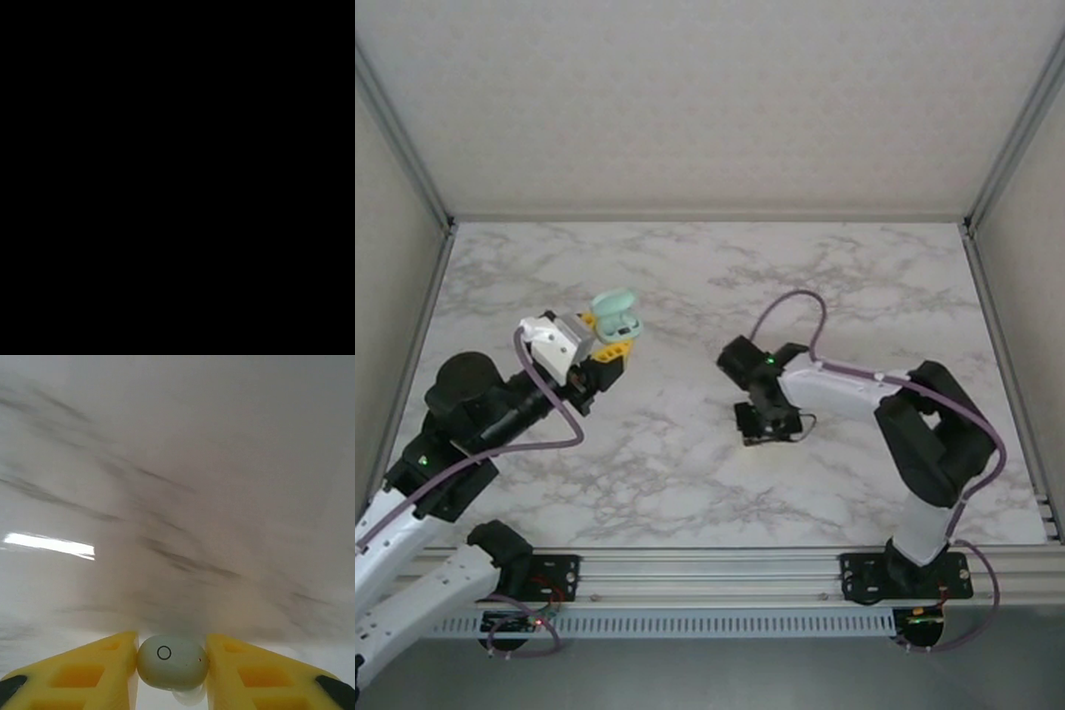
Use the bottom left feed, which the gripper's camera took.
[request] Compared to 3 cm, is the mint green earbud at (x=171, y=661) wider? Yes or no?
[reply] no
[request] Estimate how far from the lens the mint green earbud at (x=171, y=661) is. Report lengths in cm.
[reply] 8.0
